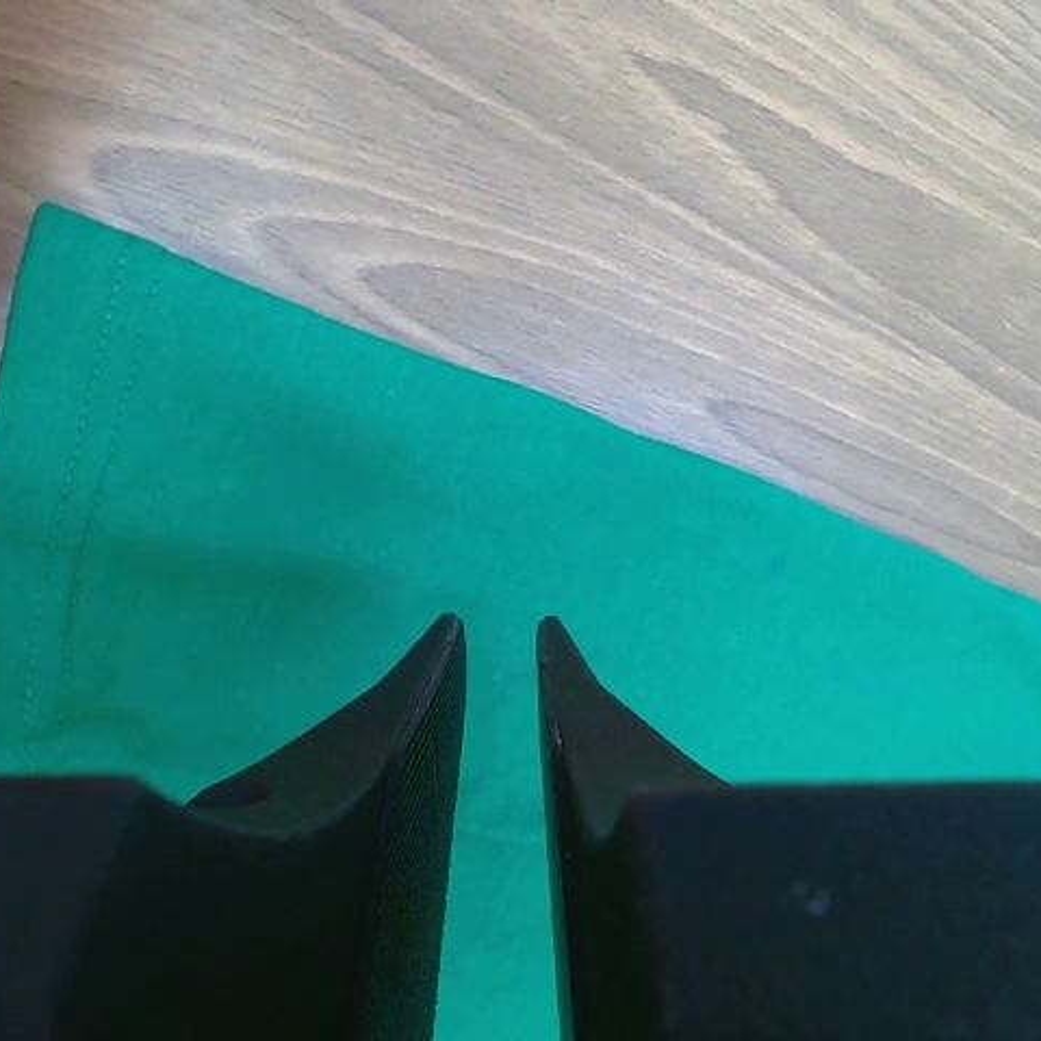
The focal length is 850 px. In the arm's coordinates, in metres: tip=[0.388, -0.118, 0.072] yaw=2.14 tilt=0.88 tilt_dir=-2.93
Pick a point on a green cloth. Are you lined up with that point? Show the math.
Green cloth: at (267, 478)
Spot straight below the gripper: (416, 596)
Error right in the picture ≈ -0.033 m
Error up in the picture ≈ 0.028 m
Picture right, in the arm's axes = (cos(yaw), sin(yaw)) = (cos(2.14), sin(2.14)) = (-0.539, 0.842)
Picture up, in the arm's axes = (-sin(yaw), cos(yaw)) = (-0.842, -0.539)
Move = error right * picture right + error up * picture up = -0.033 * (-0.539, 0.842) + 0.028 * (-0.842, -0.539) = (-0.006, -0.043) m
Goal = tip + move = (0.388, -0.118) + (-0.006, -0.043) = (0.382, -0.161) m
Length of the move = sqrt((-0.006)^2 + (-0.043)^2) = 0.043 m
Lined up (within 0.02 m)? 0.043 >= 0.02, so no
